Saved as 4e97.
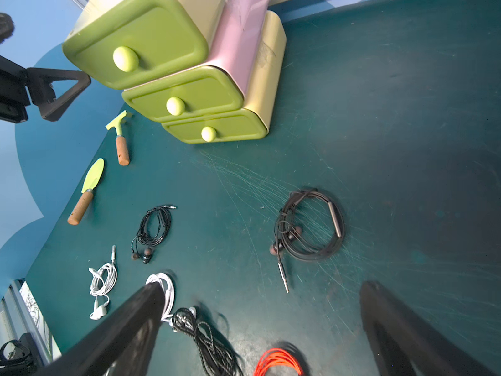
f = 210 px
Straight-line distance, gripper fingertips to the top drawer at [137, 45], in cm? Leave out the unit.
26.4
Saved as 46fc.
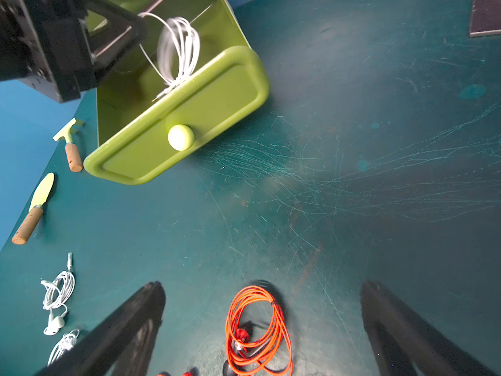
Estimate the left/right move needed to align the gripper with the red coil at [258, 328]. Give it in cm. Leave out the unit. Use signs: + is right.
+0.1
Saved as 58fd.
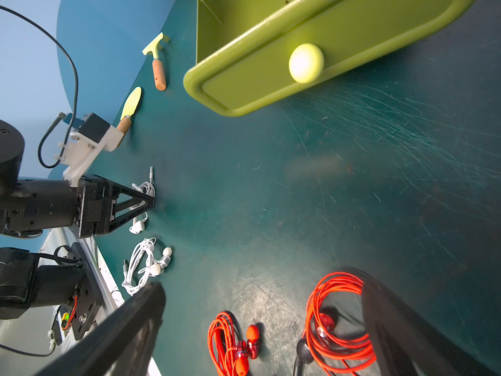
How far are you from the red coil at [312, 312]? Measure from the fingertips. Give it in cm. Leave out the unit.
11.0
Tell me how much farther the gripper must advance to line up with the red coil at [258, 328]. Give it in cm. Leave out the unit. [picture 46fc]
6.2
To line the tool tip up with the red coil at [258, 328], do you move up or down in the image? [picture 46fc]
down
